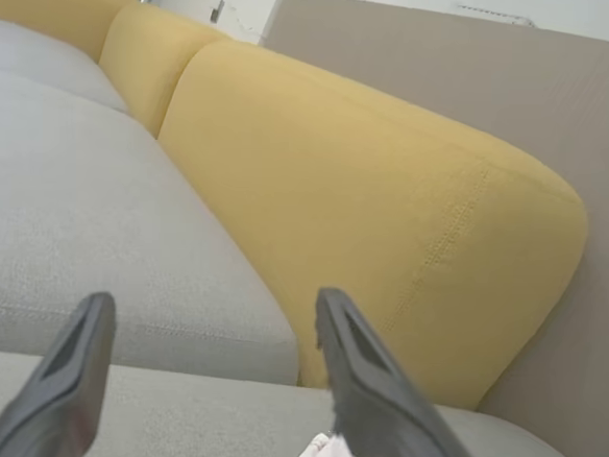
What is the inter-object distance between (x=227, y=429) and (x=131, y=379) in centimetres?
9.2

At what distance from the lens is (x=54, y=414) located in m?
0.07

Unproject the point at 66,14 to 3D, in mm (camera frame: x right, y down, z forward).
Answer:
(-1159, -1058, 2392)

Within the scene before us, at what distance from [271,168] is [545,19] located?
784mm

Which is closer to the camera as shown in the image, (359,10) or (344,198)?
(344,198)

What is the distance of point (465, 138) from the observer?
2.428 ft

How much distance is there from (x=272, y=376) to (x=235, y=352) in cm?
7.3

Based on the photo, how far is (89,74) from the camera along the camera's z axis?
5.973ft

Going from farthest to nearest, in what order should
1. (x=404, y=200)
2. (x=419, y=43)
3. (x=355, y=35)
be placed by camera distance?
(x=355, y=35)
(x=419, y=43)
(x=404, y=200)

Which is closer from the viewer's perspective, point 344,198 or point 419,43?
point 344,198

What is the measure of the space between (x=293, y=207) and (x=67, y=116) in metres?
0.57

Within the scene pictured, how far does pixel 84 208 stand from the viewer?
676 mm

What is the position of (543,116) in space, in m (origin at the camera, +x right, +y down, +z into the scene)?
(0.401, -0.189, 0.960)

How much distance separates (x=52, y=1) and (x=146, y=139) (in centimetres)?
158.4

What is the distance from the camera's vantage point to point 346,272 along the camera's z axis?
2.462 ft

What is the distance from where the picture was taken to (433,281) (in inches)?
26.84

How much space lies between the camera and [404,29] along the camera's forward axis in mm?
1296

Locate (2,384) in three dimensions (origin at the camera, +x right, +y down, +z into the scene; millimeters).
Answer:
(-218, 113, 333)

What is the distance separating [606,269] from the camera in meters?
0.82

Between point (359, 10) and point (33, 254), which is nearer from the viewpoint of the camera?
point (33, 254)

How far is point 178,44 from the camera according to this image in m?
1.59

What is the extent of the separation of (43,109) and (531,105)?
94.6 cm

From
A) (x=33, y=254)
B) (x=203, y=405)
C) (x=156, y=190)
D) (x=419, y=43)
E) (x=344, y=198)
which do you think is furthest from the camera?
(x=419, y=43)
